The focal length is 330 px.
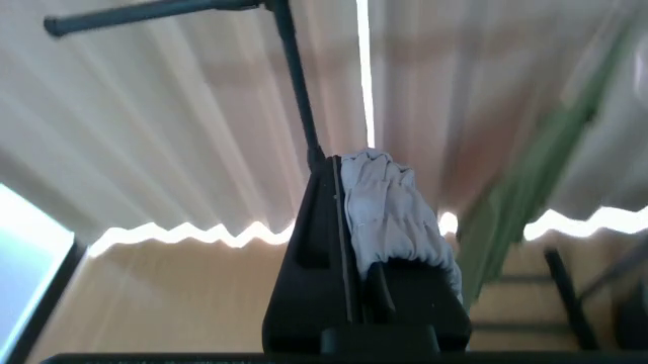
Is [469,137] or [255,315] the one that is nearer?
[469,137]

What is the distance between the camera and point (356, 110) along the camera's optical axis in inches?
34.21

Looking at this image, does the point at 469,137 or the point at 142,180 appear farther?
the point at 142,180

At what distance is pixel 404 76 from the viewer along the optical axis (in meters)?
0.79

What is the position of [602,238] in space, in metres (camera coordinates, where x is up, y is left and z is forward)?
(-0.214, -1.047, 1.205)

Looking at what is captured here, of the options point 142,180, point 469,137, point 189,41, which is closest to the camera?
point 189,41

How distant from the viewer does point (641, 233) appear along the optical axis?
3.907ft

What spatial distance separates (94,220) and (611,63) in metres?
1.81

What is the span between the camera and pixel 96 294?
4.826ft

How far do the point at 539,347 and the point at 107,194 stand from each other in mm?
1627

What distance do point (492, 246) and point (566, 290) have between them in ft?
2.40

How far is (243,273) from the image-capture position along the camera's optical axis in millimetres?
1398

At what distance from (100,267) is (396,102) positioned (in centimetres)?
152.5

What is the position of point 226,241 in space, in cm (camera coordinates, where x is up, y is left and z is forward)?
(-27.4, 41.4, 150.5)

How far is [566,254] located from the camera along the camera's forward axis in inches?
47.06

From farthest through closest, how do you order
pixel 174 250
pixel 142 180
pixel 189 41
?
pixel 174 250 → pixel 142 180 → pixel 189 41

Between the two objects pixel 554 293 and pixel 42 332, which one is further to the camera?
pixel 42 332

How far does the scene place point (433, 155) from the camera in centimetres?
99.2

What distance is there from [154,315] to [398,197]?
1.55 m

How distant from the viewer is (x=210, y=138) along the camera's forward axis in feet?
3.30

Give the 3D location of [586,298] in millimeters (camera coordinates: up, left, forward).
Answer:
(-399, -902, 1099)

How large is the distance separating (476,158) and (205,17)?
32.64 inches

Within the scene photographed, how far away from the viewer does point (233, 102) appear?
2.911 feet
